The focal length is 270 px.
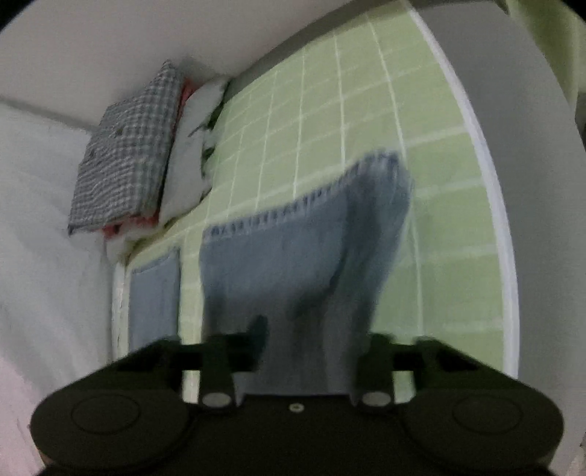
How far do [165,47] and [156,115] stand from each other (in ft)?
0.43

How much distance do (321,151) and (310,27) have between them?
0.816ft

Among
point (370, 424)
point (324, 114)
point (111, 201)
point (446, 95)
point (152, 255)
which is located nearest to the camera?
point (370, 424)

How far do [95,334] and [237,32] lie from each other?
641 millimetres

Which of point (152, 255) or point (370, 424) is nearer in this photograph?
point (370, 424)

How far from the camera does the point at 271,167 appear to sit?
25.6 centimetres

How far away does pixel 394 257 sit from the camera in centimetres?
15.7

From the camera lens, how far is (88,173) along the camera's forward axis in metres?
0.33

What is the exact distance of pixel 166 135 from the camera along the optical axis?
1.080 ft

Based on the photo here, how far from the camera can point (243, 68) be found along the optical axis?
1.223 feet

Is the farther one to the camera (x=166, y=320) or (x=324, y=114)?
(x=166, y=320)

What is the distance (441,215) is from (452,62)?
13.3 centimetres

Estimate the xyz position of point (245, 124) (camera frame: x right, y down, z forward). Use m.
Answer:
(-0.067, -0.165, 0.314)

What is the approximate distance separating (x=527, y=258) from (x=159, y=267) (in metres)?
0.43

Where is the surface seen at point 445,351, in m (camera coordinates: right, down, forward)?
(0.047, 0.031, 0.075)

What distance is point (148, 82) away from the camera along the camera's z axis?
0.36 meters

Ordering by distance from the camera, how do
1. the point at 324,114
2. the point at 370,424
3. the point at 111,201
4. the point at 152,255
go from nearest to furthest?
the point at 370,424 → the point at 324,114 → the point at 111,201 → the point at 152,255

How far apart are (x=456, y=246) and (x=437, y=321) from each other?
0.04 m

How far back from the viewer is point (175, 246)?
357mm

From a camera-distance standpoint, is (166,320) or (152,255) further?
(152,255)

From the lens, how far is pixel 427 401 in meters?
0.05

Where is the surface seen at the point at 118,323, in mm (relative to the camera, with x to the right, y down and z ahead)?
(-402, 153, 502)

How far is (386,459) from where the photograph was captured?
0.04 m
